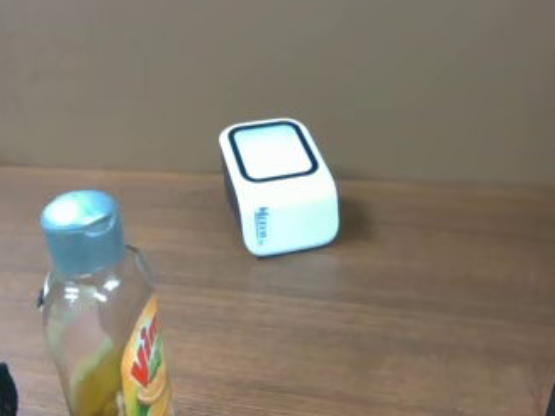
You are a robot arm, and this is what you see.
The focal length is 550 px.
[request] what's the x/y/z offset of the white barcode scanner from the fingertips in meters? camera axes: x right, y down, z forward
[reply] (0.000, -0.043, 0.388)
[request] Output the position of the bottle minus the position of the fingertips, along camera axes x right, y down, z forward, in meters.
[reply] (-0.074, 0.011, 0.132)
